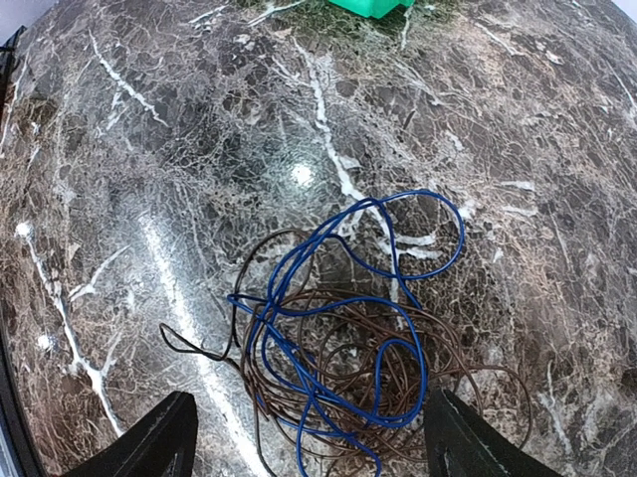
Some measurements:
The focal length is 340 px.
closer one? the point at (387, 130) / the point at (70, 234) Comparing how far the point at (387, 130) and the point at (70, 234) are from the camera, the nearer is the point at (387, 130).
closer one? the point at (56, 290) / the point at (461, 236) Comparing how far the point at (56, 290) and the point at (461, 236) are from the camera, the nearer is the point at (461, 236).
closer one? the point at (390, 279) / the point at (447, 49) Comparing how far the point at (390, 279) and the point at (447, 49) are from the camera, the nearer is the point at (390, 279).
How far does the point at (461, 236) sit from the point at (70, 234)? As the crow flies, the point at (70, 234) to the point at (461, 236) is 286 mm.
